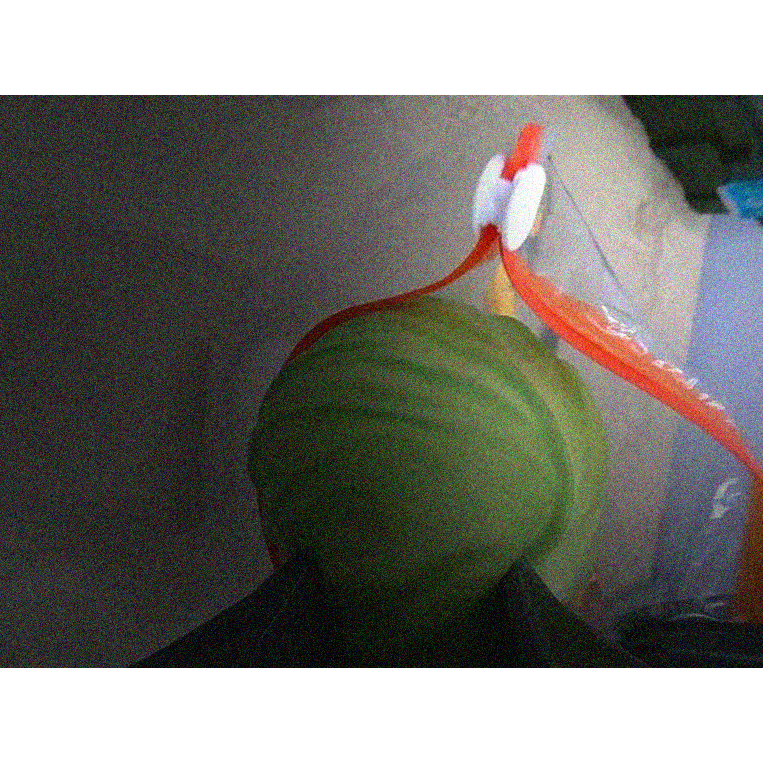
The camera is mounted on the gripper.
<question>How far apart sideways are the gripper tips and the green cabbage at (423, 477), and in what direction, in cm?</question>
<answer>Right 0.2 cm</answer>
